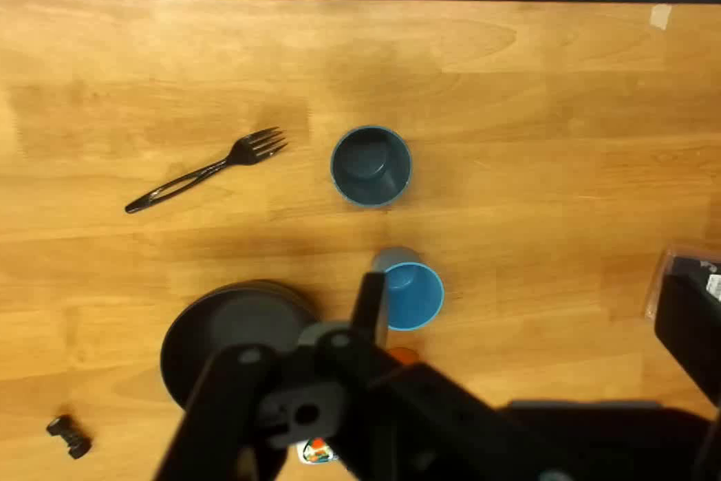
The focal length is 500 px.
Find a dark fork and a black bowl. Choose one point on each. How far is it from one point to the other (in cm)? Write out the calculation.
Dark fork: pixel (204, 170), depth ≈ 51.7 cm
Black bowl: pixel (239, 323), depth ≈ 57.4 cm
Gap across the image ≈ 16.6 cm
Depth gap = 57.4 - 51.7 = 5.7 cm
Total distance = sqrt(gap across the image^2 + depth gap^2) = sqrt(16.6^2 + 5.7^2) = 17.6 cm
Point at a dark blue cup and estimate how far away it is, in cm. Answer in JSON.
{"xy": [370, 167], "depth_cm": 55.2}
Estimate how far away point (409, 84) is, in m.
0.54
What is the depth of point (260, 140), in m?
0.52
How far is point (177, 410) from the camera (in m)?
0.60
